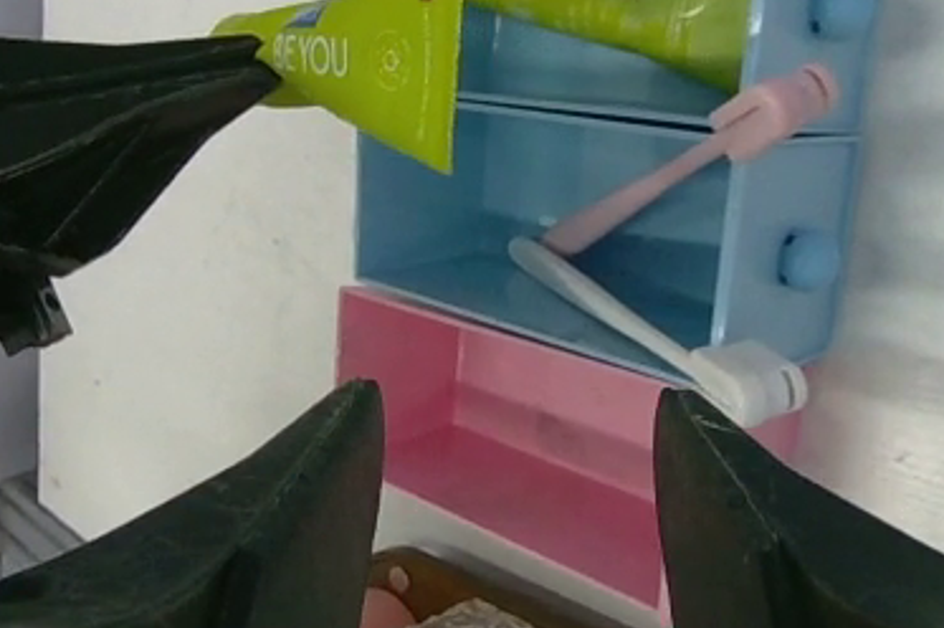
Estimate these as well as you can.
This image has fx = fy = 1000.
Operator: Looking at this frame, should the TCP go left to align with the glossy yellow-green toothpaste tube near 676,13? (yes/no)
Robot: No
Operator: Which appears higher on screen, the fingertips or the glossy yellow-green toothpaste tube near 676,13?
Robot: The glossy yellow-green toothpaste tube near 676,13 is higher in the 2D image.
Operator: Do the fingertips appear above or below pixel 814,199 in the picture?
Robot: In the picture, the fingertips are below pixel 814,199.
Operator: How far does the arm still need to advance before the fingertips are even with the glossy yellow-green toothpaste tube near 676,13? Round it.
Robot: The axial distance from the jaws to the glossy yellow-green toothpaste tube near 676,13 is 0.20m.
